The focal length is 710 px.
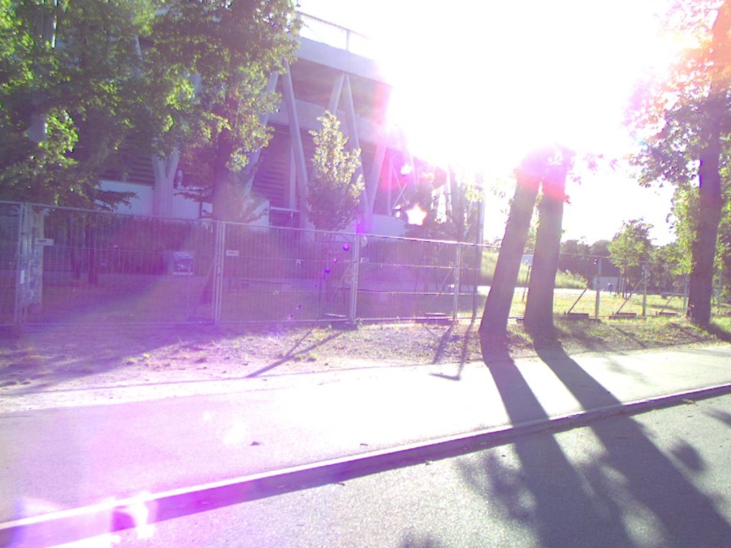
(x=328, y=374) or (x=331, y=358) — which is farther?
(x=331, y=358)

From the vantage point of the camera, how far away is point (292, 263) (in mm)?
55374

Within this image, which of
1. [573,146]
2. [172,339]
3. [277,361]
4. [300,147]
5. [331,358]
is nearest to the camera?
[277,361]

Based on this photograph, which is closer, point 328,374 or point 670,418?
point 670,418

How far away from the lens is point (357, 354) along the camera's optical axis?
10905mm

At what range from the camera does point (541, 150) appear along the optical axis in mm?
13321

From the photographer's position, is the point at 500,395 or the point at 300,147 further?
the point at 300,147

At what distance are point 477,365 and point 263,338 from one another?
365 centimetres

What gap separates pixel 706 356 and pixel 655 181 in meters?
10.8

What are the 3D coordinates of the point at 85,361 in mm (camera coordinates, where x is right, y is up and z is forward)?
(-3386, -1011, 8345)

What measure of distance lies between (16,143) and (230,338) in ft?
21.0

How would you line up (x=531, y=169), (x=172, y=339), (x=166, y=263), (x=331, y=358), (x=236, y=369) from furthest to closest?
(x=166, y=263), (x=531, y=169), (x=172, y=339), (x=331, y=358), (x=236, y=369)

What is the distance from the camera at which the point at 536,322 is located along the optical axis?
16.4 meters

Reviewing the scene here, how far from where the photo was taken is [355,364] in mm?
9734

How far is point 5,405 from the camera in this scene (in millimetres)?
5903

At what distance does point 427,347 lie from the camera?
12.2 metres

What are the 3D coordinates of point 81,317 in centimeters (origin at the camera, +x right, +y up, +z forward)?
(-551, -80, 1341)

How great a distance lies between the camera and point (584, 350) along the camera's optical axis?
13562mm

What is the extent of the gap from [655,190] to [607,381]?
15.6 meters

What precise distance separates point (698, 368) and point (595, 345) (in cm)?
271

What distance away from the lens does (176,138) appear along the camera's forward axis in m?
16.3

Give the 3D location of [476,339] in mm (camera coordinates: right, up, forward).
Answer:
(1977, -1141, 13170)

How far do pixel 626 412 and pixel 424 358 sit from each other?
139 inches
